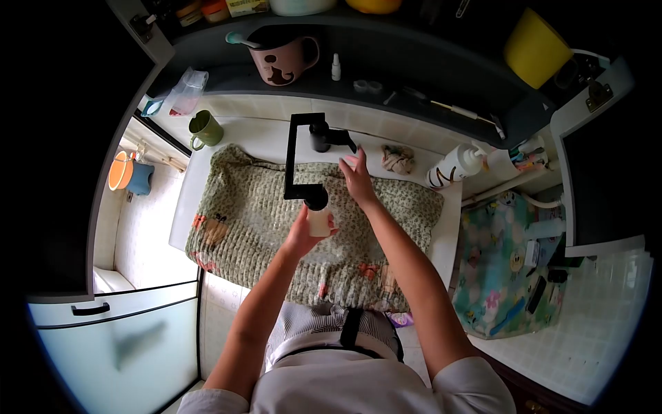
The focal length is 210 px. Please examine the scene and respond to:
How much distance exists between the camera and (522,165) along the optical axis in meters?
0.393

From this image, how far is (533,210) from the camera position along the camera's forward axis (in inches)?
23.74

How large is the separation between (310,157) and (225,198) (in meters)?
0.293

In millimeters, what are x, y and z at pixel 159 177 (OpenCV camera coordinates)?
(-1778, -271, 1553)

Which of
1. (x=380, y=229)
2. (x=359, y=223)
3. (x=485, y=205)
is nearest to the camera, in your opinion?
(x=380, y=229)

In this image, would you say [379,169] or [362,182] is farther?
[379,169]

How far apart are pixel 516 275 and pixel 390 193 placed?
1.948 feet

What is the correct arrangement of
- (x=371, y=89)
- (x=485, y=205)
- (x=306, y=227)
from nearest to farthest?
(x=371, y=89) < (x=306, y=227) < (x=485, y=205)

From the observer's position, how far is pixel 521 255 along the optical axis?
21.79 inches

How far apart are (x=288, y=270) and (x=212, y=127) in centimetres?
48.7

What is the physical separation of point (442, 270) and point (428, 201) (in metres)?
0.205

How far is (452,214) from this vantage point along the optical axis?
0.564 m

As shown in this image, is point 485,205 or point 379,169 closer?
point 379,169

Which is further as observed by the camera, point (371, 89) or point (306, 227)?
point (306, 227)

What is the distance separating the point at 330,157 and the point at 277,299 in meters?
0.400

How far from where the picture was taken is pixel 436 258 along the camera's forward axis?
539 millimetres

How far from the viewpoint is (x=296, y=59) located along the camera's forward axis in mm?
296

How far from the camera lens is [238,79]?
0.354 meters

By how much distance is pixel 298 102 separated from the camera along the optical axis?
0.503m

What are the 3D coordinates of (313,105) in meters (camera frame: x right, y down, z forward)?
(-0.061, -0.261, 0.512)

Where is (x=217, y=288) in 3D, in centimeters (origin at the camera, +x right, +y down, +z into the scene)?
(-93.0, 64.9, 136.5)

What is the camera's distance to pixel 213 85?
370 mm

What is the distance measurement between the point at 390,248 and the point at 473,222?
0.674m
